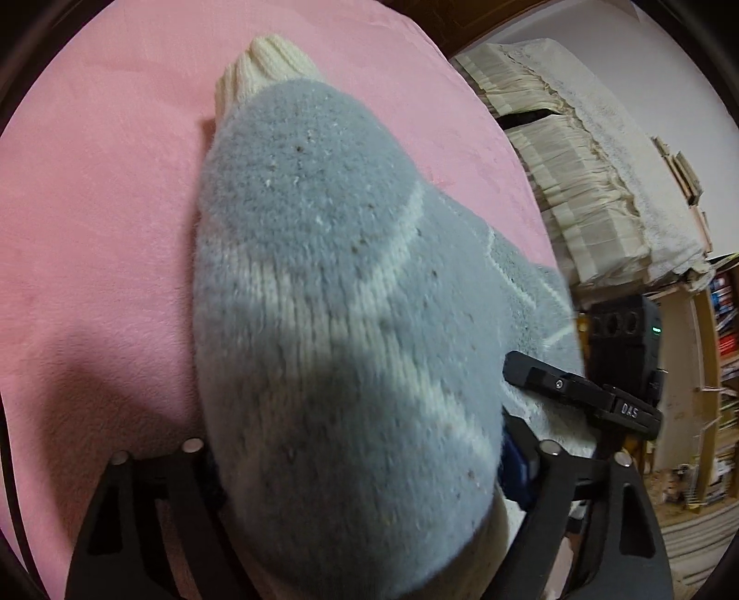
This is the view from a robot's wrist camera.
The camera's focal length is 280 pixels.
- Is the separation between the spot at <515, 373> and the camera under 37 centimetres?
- Yes.
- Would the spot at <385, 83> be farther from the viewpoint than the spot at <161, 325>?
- Yes.
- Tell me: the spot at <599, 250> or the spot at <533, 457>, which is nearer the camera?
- The spot at <533, 457>.
